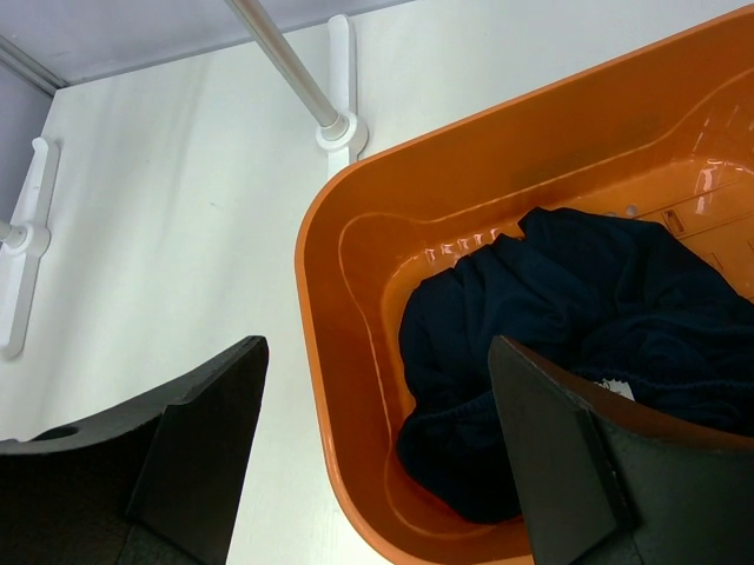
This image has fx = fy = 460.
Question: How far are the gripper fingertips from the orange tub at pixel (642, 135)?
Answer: 33.4 cm

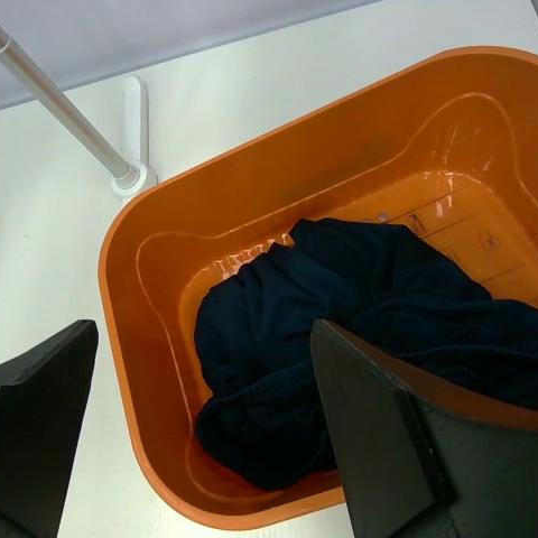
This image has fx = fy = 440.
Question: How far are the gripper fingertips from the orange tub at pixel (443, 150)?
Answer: 39.1 cm

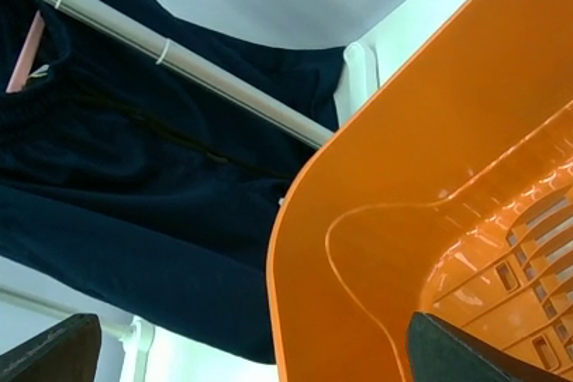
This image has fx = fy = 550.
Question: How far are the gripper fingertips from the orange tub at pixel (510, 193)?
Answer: 32.1 cm

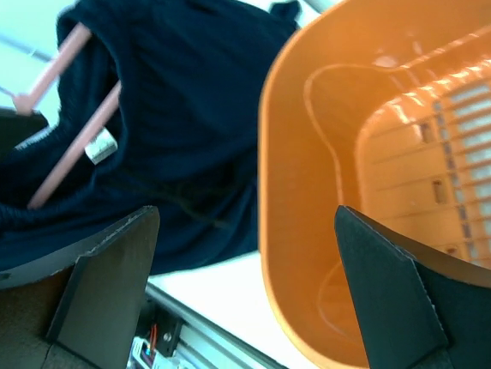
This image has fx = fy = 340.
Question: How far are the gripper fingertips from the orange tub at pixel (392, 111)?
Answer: 28.7 cm

